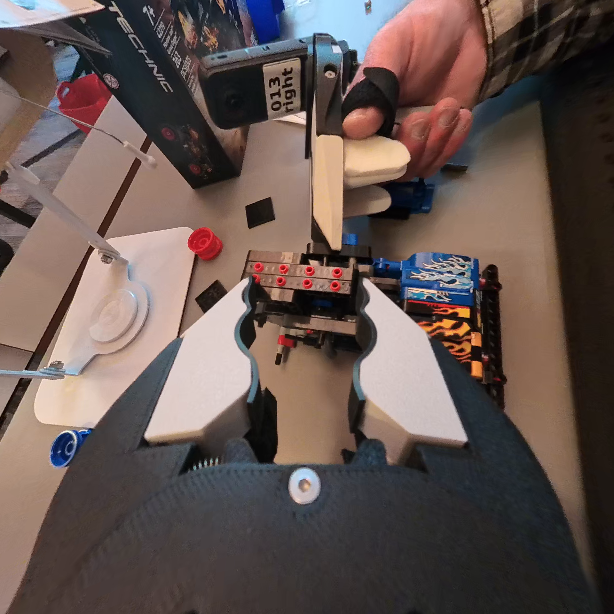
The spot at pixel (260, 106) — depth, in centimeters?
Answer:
Looks like 21.3cm.
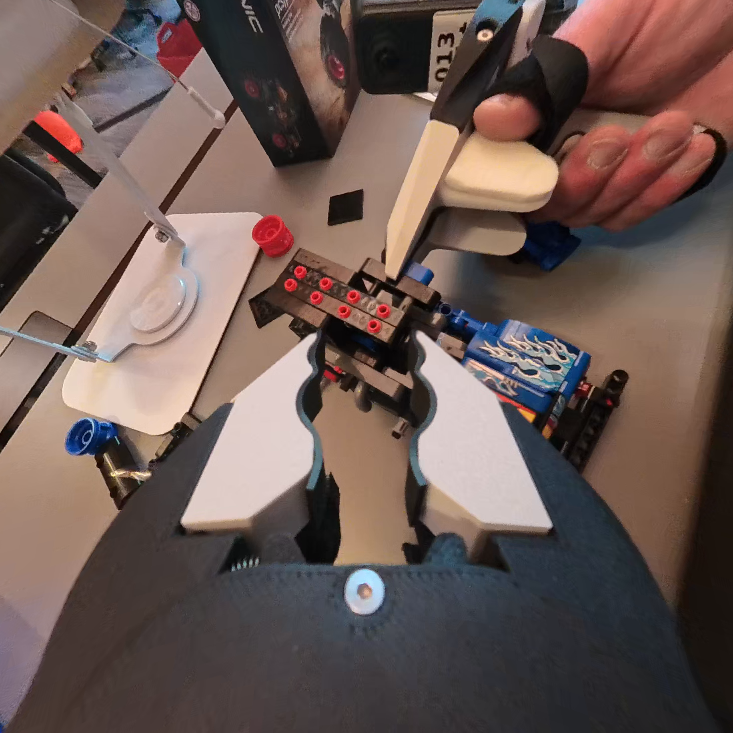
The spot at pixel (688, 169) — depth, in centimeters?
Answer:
Looks like 13.7cm.
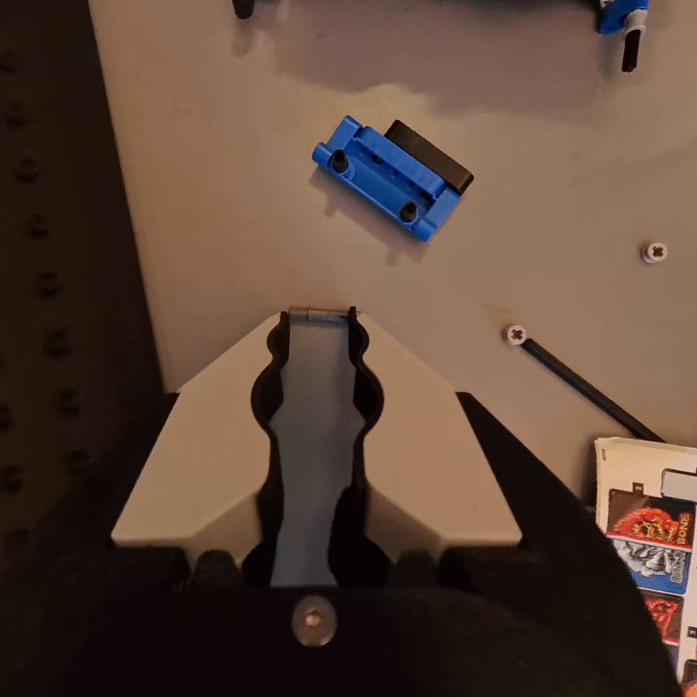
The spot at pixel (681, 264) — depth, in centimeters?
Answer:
Looks like 16.7cm.
